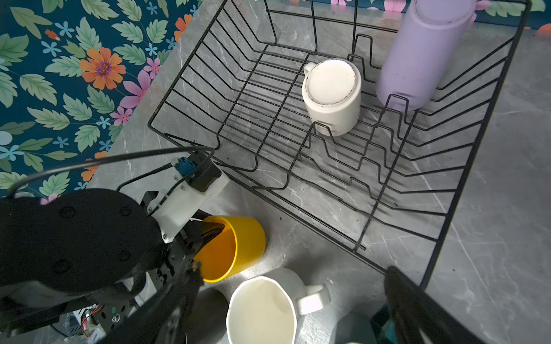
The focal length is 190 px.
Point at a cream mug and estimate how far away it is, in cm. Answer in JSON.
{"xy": [262, 310], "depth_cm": 27.5}
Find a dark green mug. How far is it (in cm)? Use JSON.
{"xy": [351, 329], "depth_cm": 21.3}
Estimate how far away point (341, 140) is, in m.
0.353
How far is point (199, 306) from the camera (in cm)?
29.7
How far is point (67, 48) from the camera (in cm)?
46.5
